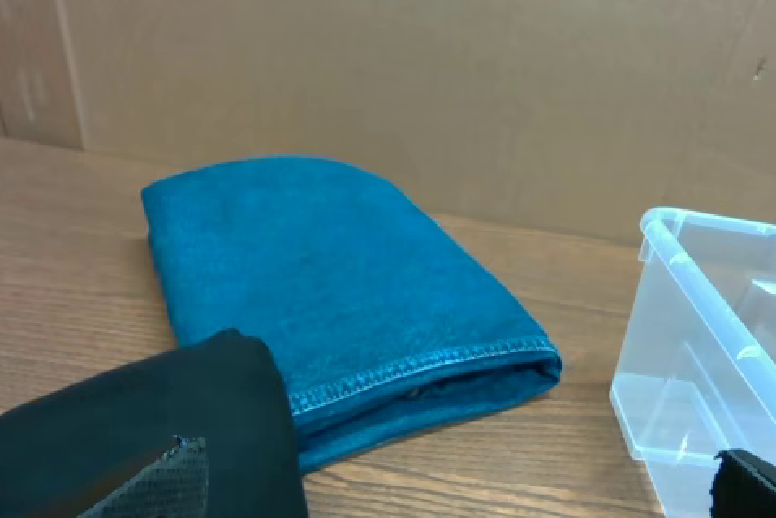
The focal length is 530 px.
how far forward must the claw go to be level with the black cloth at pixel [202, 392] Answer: 11.5 centimeters
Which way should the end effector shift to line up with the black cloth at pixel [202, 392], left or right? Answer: left
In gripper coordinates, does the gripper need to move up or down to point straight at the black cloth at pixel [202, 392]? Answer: down
